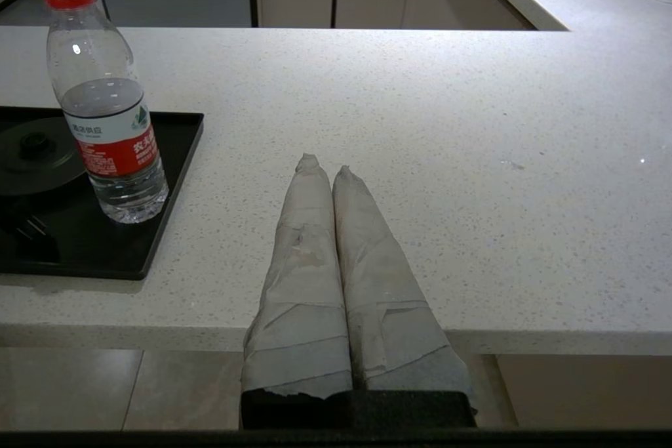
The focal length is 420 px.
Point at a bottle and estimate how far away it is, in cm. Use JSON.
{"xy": [98, 91], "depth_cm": 31.4}
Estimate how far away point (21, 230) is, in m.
0.376
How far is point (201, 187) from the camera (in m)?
0.445
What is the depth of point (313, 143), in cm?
50.2
